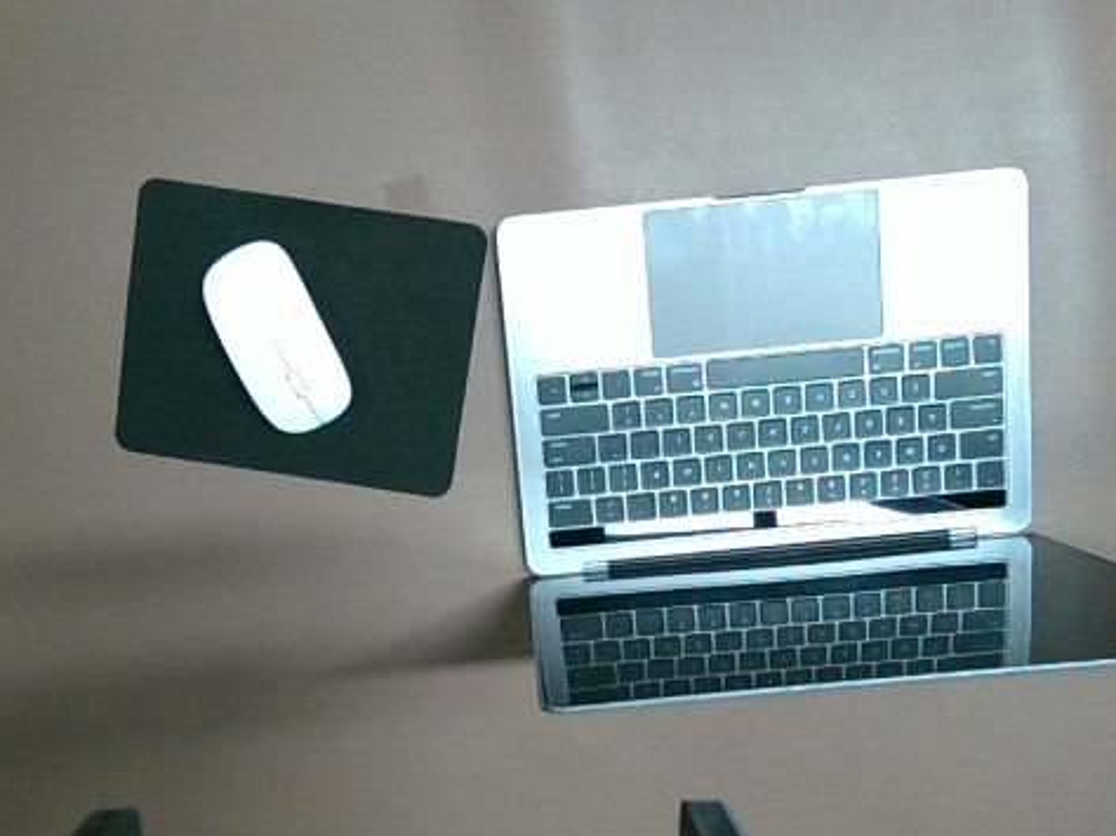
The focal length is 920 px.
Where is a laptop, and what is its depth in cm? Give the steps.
Position in the image: (766, 382)
Opposite edges: (512, 411), (1028, 360)
Apparent size = √((1028 - 512)² + (411 - 360)²) = 519 px
True size ≈ 30.1 cm
Depth = focal length × true size / apparent size = 920 × 30.1 / 519 = 53.4 cm
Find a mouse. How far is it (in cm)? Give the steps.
Position in the image: (260, 304)
Opposite edges: (231, 250), (319, 425)
Apparent size = √((319 - 231)² + (425 - 250)²) = 196 px
True size ≈ 11.1 cm
Depth = focal length × true size / apparent size = 920 × 11.1 / 196 = 52.1 cm
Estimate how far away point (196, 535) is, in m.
0.558
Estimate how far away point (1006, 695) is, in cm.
55.8
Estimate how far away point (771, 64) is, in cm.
51.2
